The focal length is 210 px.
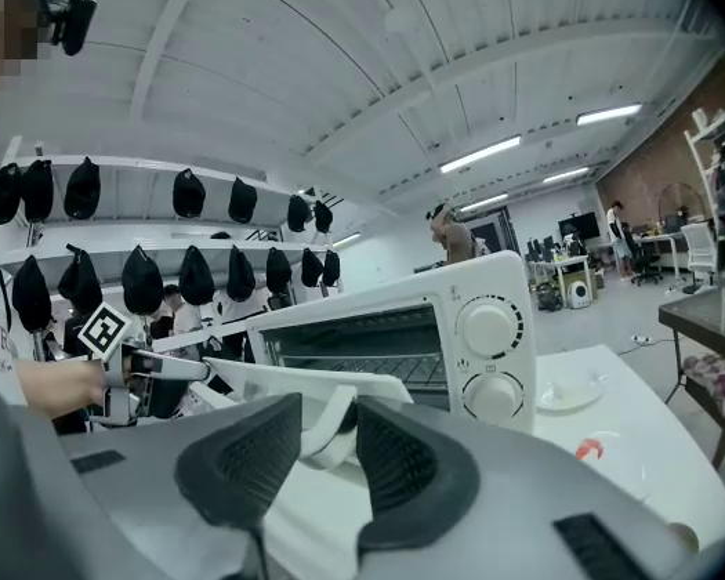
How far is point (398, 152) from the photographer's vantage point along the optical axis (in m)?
2.81

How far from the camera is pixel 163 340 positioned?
1.900ft

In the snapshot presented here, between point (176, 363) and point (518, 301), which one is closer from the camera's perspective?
point (518, 301)

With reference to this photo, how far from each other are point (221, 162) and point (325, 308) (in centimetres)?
247.5

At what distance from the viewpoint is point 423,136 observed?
2.50 metres

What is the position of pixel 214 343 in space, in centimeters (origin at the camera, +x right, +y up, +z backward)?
(-62.6, -23.2, -74.3)

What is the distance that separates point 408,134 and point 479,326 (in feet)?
10.29

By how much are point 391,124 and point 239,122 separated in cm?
173.6

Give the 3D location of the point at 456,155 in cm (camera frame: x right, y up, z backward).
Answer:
(167.2, 229.2, -314.4)

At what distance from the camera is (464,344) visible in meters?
0.17

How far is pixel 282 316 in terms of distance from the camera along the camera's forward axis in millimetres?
296

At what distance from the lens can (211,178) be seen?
87.2 centimetres

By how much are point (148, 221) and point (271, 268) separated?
97.7cm

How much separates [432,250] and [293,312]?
4.83 m

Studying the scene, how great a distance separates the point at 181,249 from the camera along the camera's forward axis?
707 millimetres

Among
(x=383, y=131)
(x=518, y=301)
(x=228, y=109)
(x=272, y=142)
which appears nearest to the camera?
(x=518, y=301)

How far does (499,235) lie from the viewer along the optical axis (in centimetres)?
561.0

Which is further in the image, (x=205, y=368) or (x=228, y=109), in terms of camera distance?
(x=228, y=109)

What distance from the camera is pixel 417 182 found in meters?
3.69

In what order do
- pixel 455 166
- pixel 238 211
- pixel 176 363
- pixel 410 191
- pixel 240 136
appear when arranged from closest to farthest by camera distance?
pixel 176 363
pixel 238 211
pixel 240 136
pixel 455 166
pixel 410 191

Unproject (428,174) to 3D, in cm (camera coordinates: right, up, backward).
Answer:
(126.8, 211.7, -355.5)

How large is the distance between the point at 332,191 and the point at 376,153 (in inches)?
33.45

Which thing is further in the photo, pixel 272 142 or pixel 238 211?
pixel 272 142
